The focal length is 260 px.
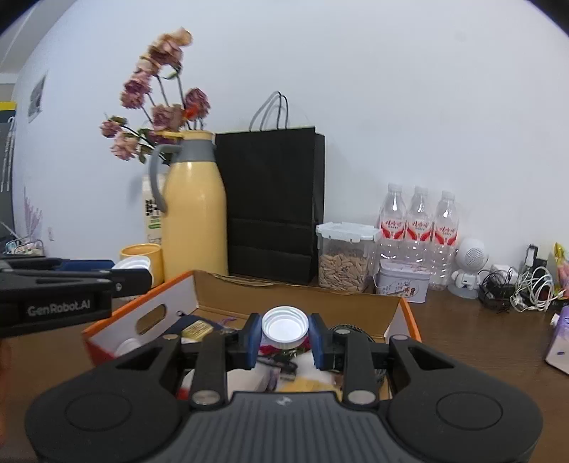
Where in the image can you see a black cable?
[350,329]

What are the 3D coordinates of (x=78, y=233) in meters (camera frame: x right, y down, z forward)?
(-1.022, -0.118, 1.010)

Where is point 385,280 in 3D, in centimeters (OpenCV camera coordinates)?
(19.5, 4.4, 48.8)

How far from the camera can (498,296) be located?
0.452m

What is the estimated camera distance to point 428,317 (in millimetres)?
419

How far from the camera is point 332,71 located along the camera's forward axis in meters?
0.522

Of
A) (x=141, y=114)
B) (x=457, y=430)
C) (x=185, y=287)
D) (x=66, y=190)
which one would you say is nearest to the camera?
(x=457, y=430)

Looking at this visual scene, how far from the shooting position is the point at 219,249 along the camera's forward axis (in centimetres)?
51.5

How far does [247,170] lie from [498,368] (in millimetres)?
600

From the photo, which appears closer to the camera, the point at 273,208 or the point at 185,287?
the point at 185,287

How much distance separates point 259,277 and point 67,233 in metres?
1.220

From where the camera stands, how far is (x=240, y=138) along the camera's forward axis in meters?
0.546

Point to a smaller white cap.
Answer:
(285,325)

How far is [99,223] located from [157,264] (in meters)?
0.704

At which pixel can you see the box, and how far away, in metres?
(120,329), 0.259 metres

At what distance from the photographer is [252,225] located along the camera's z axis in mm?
575

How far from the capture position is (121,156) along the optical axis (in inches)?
19.86

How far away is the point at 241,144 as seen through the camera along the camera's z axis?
0.548 meters

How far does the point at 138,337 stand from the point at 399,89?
69.8 centimetres

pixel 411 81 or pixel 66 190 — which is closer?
pixel 411 81
